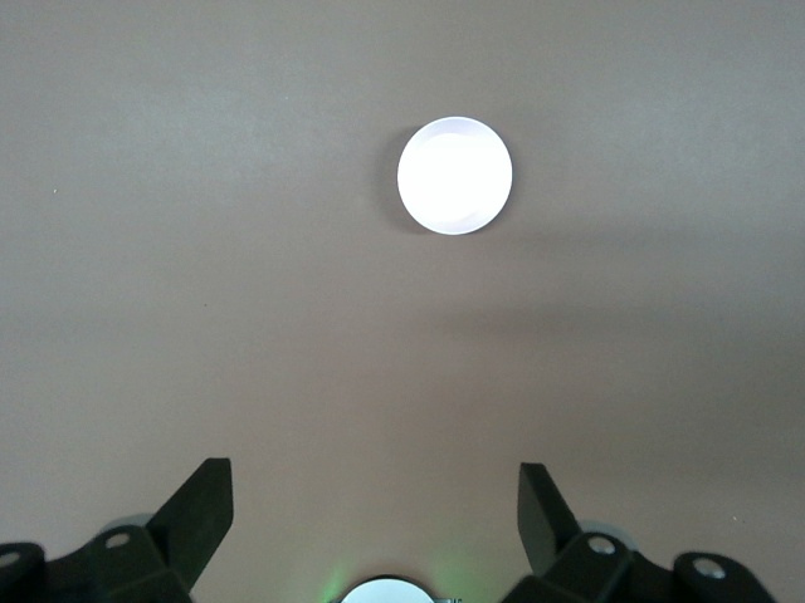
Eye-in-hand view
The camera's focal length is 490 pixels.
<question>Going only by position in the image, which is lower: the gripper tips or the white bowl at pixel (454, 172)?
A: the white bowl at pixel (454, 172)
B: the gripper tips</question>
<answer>B</answer>
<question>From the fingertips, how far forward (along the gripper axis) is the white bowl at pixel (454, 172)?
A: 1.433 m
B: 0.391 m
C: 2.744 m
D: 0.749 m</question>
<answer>B</answer>
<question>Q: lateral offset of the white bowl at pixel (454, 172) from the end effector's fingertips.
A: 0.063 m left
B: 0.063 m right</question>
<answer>B</answer>
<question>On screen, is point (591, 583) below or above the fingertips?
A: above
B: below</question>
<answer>B</answer>
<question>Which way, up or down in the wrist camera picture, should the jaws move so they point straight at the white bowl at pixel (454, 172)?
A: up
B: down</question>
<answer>A</answer>
